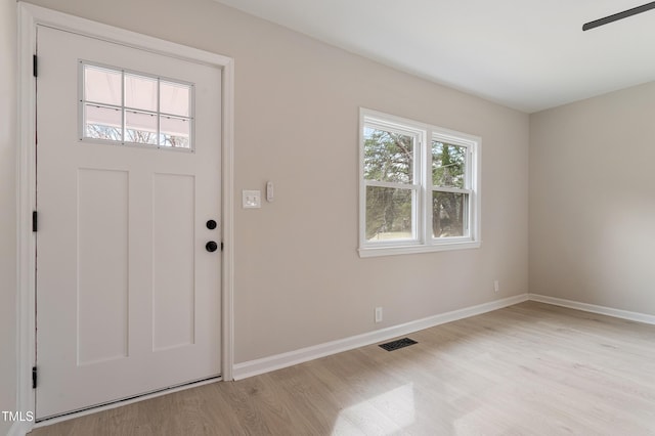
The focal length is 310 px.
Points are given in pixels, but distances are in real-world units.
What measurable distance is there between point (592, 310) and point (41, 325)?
540 cm

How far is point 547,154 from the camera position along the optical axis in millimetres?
4324

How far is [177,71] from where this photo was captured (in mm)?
2066

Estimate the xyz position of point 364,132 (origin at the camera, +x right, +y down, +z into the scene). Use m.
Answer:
(0.36, -0.82, 3.00)

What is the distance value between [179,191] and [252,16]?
4.59ft

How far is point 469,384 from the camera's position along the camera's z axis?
219 cm

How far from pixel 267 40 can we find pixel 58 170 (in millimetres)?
1629

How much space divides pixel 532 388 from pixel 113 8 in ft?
11.9

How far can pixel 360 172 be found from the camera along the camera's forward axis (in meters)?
2.85

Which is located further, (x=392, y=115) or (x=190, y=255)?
(x=392, y=115)

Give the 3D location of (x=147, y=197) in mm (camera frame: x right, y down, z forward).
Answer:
(-1143, -134, 1979)

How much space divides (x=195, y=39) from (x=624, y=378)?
3.87m

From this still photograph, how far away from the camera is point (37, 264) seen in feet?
5.57

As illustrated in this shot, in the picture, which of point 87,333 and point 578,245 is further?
point 578,245

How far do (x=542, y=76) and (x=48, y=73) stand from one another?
166 inches

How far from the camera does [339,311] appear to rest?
2729mm

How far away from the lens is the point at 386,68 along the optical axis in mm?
3033

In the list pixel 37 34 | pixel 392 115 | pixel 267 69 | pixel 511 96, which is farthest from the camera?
pixel 511 96

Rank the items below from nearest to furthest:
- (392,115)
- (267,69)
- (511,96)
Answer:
(267,69) → (392,115) → (511,96)

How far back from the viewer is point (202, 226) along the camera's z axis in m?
2.16

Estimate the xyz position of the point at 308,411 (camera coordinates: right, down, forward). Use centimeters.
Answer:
(-11, 116, 187)

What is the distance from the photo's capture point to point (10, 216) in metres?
1.53
